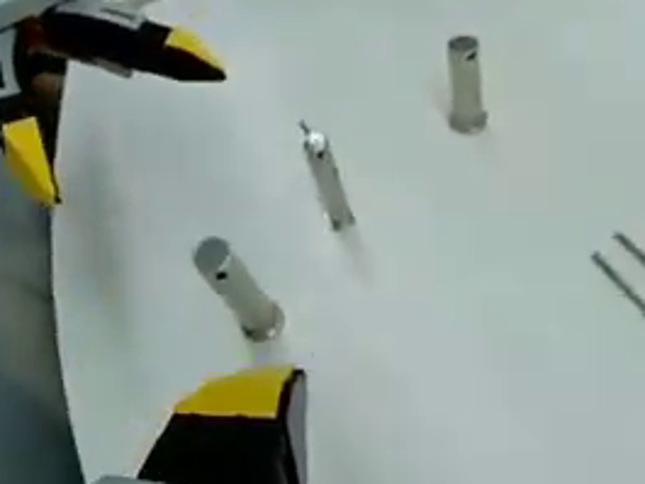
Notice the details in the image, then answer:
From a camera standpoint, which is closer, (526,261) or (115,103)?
(526,261)

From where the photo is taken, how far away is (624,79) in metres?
0.32

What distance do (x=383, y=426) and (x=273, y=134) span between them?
221 mm

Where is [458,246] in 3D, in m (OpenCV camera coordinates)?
(0.073, 0.003, 0.276)

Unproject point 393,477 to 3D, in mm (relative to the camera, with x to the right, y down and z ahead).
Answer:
(24, 105, 215)

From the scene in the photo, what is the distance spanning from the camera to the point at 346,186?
324mm

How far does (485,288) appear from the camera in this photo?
0.26 metres

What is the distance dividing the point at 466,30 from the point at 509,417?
320mm

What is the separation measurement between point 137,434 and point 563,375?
0.723 feet

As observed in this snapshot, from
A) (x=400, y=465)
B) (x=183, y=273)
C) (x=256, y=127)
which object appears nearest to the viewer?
(x=400, y=465)

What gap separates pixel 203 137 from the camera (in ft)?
1.28

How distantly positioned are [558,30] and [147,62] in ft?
1.06

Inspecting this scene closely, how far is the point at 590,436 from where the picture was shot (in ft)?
0.65

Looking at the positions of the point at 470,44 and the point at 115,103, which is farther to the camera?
the point at 115,103

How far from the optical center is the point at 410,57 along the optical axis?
1.280ft

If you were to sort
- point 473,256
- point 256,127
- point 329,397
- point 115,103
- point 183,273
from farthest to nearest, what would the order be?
point 115,103
point 256,127
point 183,273
point 473,256
point 329,397

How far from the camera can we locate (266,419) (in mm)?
97

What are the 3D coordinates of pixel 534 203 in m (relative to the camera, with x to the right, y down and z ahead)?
(0.120, -0.021, 0.278)

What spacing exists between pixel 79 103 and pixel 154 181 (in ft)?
0.62

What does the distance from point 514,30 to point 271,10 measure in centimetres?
24.9

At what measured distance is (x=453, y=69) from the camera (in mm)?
292

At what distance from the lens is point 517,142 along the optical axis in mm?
309

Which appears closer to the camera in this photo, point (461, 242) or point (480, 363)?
point (480, 363)
